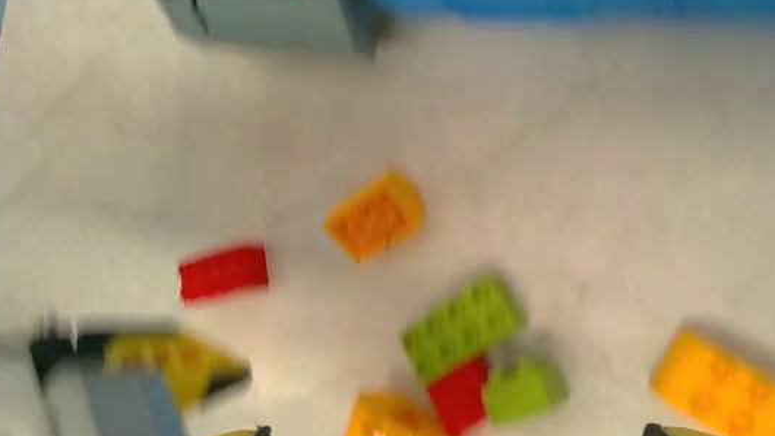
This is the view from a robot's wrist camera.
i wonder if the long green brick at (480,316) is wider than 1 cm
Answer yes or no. Yes
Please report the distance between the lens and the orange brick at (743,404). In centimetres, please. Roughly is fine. 24 cm
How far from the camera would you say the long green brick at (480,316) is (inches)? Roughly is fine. 12 in
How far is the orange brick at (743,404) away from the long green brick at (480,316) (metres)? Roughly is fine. 0.12 m
